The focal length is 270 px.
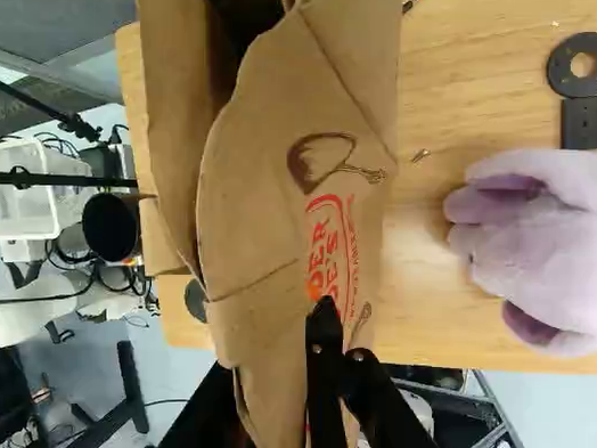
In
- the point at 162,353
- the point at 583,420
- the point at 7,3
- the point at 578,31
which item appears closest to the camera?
the point at 578,31

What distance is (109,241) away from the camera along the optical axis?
36.4 cm

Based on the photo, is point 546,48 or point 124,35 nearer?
point 546,48

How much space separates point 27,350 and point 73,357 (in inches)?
19.00

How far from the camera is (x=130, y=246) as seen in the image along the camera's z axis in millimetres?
381

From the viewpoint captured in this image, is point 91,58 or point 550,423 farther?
point 550,423

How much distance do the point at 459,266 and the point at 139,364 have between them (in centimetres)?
180.4

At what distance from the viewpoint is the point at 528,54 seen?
345mm

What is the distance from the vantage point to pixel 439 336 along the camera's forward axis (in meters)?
0.41

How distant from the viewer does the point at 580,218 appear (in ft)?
0.67

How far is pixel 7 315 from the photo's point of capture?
1.838 ft

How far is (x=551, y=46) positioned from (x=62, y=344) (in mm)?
2525

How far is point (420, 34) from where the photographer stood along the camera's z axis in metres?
0.38

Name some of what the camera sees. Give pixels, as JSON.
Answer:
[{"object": "bag", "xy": [287, 172]}]

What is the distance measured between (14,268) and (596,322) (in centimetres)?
243.8

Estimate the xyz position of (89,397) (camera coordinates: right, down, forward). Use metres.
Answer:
(-1.383, 1.144, 1.690)

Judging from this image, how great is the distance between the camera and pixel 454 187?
383mm

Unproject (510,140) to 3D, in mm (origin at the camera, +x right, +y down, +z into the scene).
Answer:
(276, -108, 359)
